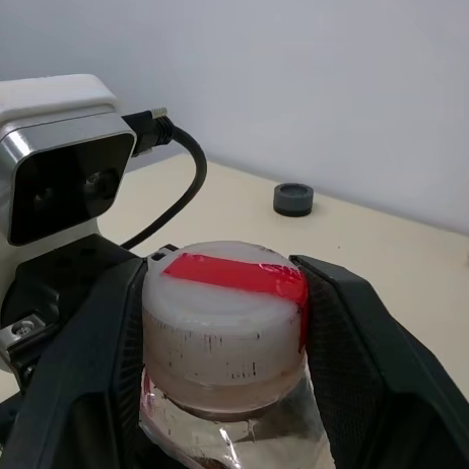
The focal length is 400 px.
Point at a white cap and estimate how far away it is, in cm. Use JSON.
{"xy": [222, 354], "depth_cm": 8.0}
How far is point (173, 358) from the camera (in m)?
0.085
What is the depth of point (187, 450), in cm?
10.1
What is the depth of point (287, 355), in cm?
8.3
